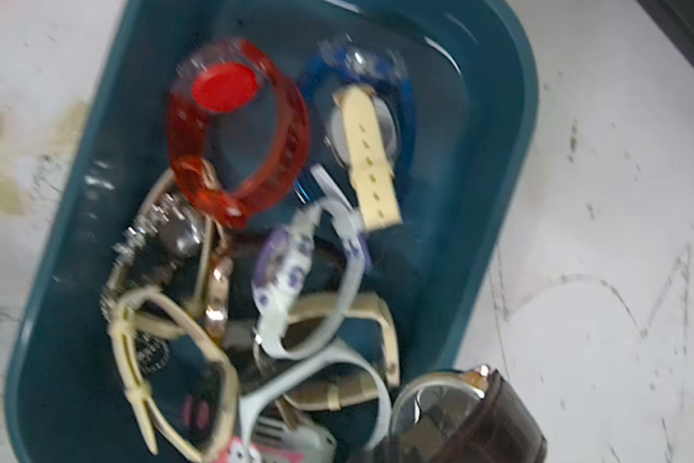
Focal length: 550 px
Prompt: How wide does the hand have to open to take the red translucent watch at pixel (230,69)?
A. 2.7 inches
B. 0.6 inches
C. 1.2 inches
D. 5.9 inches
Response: A.

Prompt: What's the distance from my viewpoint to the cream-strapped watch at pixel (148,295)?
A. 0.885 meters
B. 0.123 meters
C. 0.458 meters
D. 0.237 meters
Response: D.

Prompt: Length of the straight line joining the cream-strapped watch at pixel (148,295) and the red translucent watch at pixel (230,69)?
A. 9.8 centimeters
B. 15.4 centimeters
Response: A.

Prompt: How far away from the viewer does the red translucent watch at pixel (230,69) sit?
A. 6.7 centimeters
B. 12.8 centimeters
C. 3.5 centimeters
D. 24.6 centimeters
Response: D.

